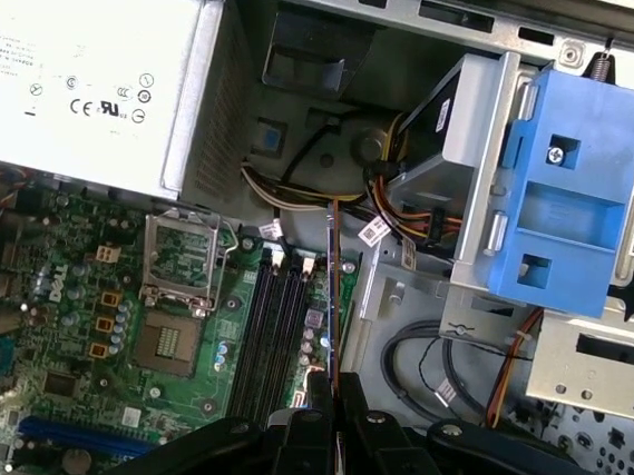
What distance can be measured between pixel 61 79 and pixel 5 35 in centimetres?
2.6

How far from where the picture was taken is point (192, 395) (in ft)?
0.999

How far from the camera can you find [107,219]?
11.89 inches

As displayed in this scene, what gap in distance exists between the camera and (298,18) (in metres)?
0.164

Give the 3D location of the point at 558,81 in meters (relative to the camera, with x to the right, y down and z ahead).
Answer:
(0.085, -0.055, 0.157)

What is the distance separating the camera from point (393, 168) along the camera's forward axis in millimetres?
247

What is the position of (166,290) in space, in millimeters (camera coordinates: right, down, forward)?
(-103, 37, 298)

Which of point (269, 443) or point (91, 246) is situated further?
point (91, 246)

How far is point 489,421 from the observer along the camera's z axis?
10.91 inches

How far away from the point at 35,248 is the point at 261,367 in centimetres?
17.9

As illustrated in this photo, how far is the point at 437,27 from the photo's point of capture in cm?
15.9

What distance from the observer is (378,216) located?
28.1cm

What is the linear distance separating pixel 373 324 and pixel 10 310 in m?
0.257

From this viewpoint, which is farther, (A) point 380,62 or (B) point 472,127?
(A) point 380,62

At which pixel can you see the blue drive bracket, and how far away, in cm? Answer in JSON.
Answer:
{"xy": [548, 190], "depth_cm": 16.1}

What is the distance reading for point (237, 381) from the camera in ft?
0.986

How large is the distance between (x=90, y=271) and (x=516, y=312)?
0.928 feet

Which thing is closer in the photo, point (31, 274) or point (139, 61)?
point (139, 61)
